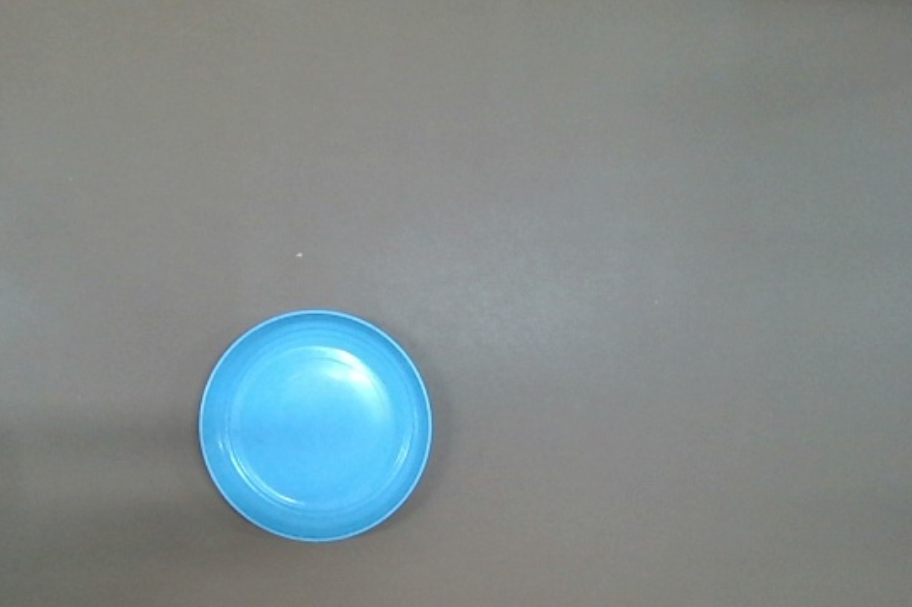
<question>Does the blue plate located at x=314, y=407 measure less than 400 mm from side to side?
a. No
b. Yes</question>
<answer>b</answer>
